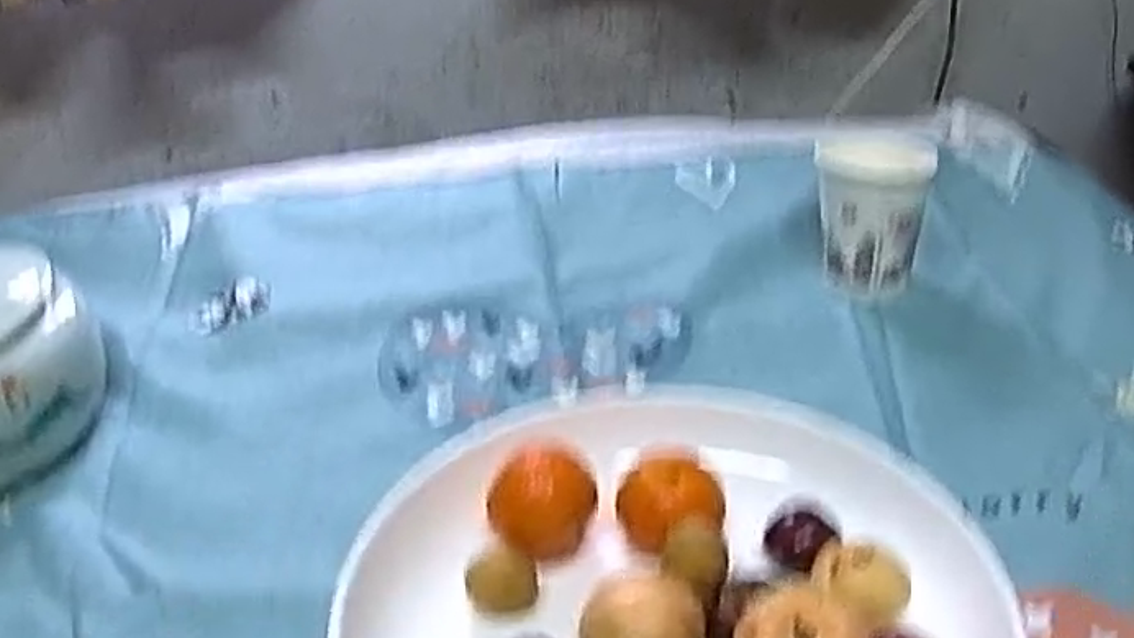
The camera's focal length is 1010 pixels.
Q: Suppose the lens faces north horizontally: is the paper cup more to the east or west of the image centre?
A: east
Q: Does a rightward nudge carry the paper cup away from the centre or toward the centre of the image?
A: away from the centre
